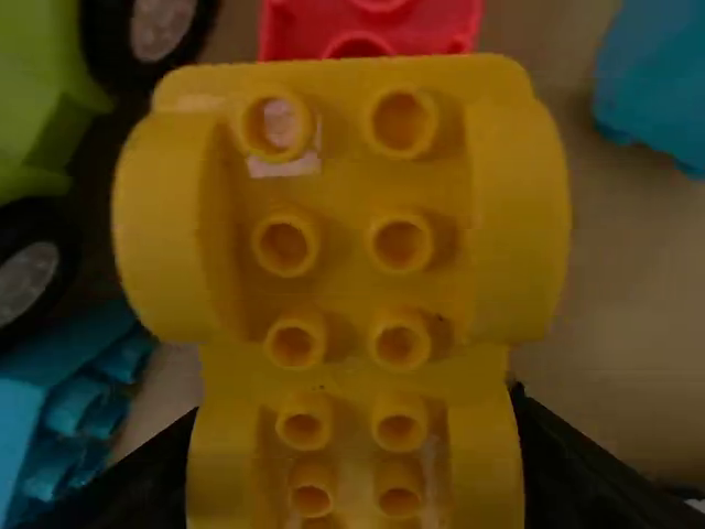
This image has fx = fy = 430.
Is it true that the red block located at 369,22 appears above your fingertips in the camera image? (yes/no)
yes
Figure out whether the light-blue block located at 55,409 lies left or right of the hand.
left
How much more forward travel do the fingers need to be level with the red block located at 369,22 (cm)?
0.6 cm
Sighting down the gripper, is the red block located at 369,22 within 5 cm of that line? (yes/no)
no
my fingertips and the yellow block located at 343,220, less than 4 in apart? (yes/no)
yes
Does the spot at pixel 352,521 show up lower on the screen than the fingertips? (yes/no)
yes
